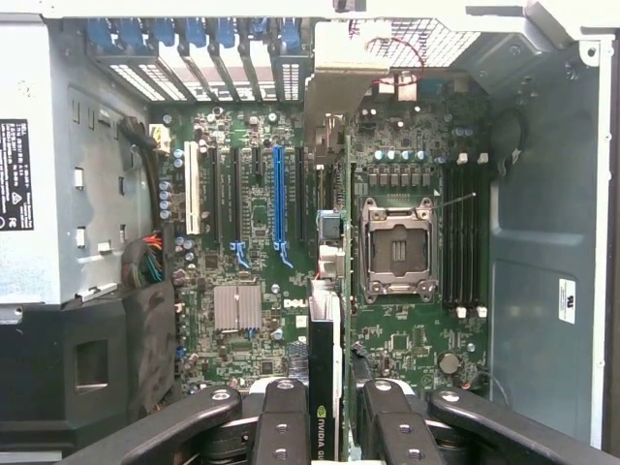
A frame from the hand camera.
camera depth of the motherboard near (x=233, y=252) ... 36.9 cm
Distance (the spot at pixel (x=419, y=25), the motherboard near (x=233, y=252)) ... 24.4 cm
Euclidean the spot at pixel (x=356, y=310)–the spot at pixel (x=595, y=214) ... 21.1 cm
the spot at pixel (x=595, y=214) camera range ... 23.6 cm
